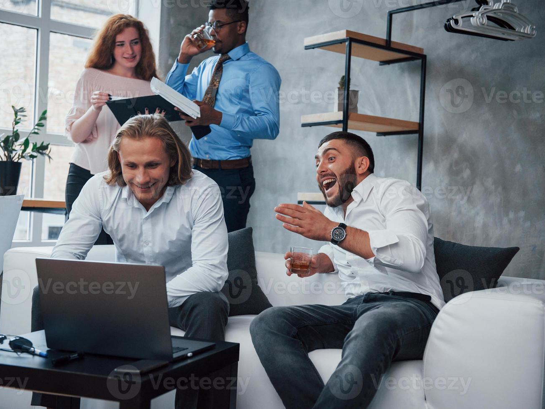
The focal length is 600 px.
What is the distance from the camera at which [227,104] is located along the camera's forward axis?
2819 mm

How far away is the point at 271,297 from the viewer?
7.90 feet

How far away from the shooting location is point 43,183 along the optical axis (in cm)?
424

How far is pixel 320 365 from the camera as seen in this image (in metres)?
1.75

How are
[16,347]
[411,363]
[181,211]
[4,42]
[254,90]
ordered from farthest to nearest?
1. [4,42]
2. [254,90]
3. [181,211]
4. [411,363]
5. [16,347]

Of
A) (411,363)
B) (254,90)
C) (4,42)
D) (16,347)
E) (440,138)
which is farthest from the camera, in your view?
(4,42)

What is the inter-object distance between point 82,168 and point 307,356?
1544 mm

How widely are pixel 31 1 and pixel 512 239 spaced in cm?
351

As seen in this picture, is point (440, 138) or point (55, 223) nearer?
point (440, 138)

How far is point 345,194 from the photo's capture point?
209 cm

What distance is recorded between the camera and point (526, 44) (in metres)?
3.08

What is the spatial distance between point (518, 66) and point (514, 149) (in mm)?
431

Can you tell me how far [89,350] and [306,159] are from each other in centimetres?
303

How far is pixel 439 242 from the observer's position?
2.16 m

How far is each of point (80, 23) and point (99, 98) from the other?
213 centimetres

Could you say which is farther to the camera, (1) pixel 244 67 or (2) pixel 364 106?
(2) pixel 364 106

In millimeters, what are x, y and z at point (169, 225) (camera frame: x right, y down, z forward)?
(-346, 71, 2008)

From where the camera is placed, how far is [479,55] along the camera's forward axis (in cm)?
328

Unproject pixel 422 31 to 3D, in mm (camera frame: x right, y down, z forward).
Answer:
(885, -1020, 3540)

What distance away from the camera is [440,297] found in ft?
6.38

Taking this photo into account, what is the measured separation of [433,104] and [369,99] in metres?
0.47

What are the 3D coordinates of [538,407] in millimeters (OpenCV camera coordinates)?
(637, 487, 1441)

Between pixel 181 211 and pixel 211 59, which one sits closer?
pixel 181 211
